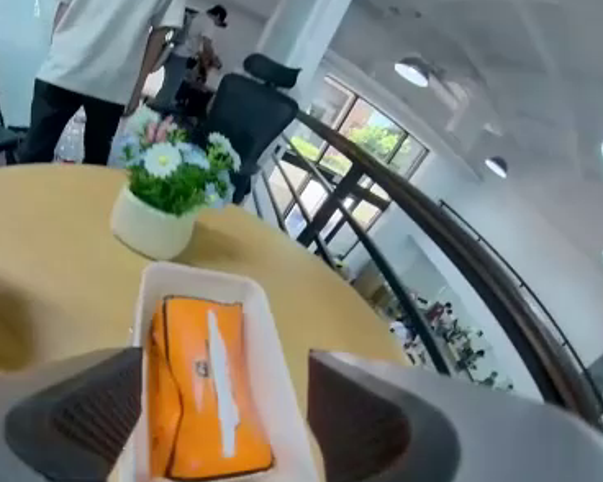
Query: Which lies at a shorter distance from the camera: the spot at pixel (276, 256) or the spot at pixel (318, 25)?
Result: spot at pixel (276, 256)
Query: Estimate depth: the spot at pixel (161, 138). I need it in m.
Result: 0.228
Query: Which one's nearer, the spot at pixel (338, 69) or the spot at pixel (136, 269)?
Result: spot at pixel (136, 269)
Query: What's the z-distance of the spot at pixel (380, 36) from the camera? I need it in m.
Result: 3.204
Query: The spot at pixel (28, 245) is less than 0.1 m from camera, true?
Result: No
